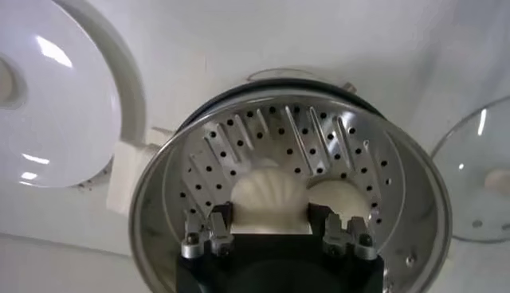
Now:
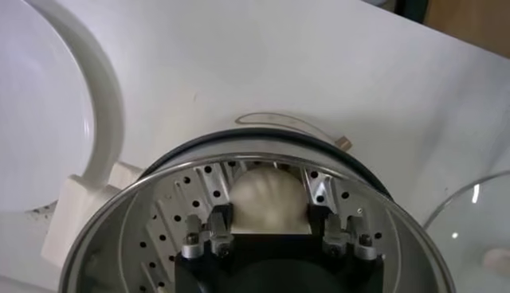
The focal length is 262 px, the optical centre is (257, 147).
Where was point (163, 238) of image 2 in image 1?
[199, 187]
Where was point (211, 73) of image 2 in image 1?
[217, 38]
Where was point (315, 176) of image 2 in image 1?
[324, 116]
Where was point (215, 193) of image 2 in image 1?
[239, 143]
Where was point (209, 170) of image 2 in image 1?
[231, 123]
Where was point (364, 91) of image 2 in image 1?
[364, 36]
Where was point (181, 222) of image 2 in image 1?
[212, 171]
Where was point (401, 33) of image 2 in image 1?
out of view
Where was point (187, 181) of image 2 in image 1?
[213, 135]
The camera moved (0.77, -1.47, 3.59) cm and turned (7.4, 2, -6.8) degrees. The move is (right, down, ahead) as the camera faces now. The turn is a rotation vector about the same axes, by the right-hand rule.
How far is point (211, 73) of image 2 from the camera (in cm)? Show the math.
In image 1: (217, 38)
Lens distortion: small
Without the rotation = (217, 38) rotated by (-7.4, -2, 6.8) degrees = (220, 71)
Parallax in x = 220 - 211 = 9 px, too small to triangulate
Depth ~ 35.3 cm
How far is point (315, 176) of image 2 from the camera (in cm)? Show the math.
In image 1: (324, 116)
Lens distortion: small
Without the rotation = (324, 116) rotated by (-7.4, -2, 6.8) degrees = (315, 158)
Parallax in y = 158 - 176 = -18 px
Pixels from centre = 158 - 147 = 11 px
Depth = (focal length * move down - pixels from centre * move ahead) / parallax = (262 * (-1.47) - 11 * 3.59) / (-18) = (-385.14 - 39.49) / (-18) = -424.63 / (-18) = 23.6 cm
